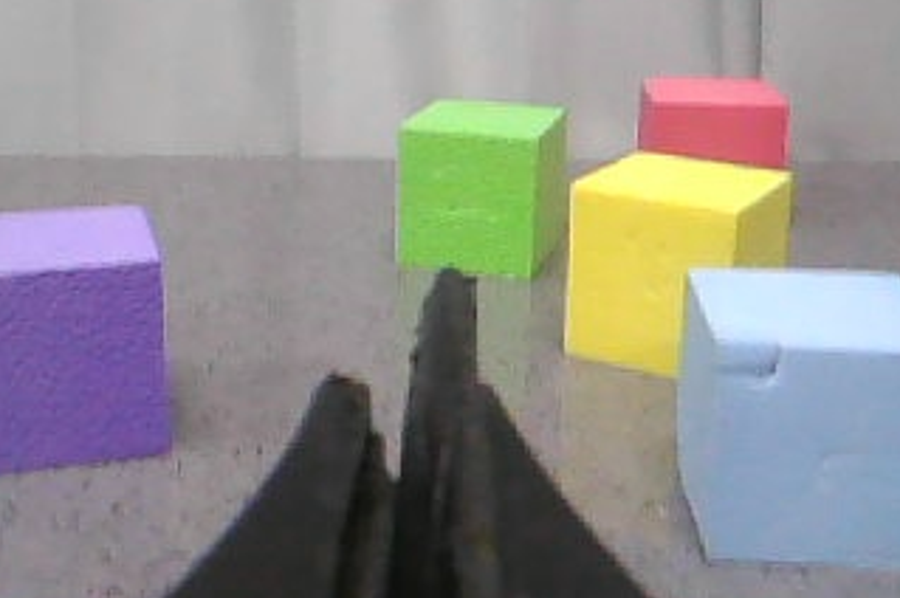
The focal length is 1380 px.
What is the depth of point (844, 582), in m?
0.351
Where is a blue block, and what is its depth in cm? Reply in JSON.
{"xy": [822, 376], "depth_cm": 34.6}
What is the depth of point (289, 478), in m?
0.103
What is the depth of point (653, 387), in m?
0.467
